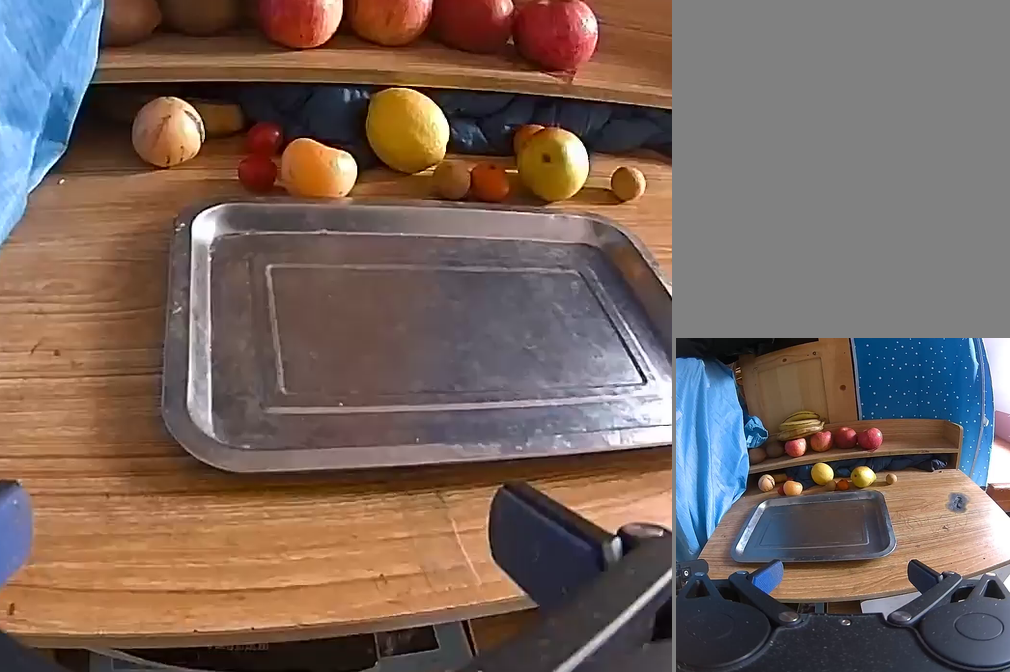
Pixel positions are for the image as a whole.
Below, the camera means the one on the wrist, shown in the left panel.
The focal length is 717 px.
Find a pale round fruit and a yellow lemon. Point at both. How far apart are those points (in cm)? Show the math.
Pale round fruit: pixel (168, 131), depth ≈ 46.6 cm
Yellow lemon: pixel (407, 131), depth ≈ 47.1 cm
Difference in the image plane ≈ 16.1 cm
Depth difference = 47.1 - 46.6 = 0.5 cm
Total distance = √(difference in the image plane² + depth difference²) = √(16.1² + 0.5²) = 16.1 cm
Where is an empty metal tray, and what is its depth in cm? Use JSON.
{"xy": [197, 321], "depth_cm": 35.2}
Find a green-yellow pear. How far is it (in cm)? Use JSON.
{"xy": [555, 164], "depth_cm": 45.3}
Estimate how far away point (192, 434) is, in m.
0.293
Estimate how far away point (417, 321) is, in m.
0.377
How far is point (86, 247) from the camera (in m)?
0.412
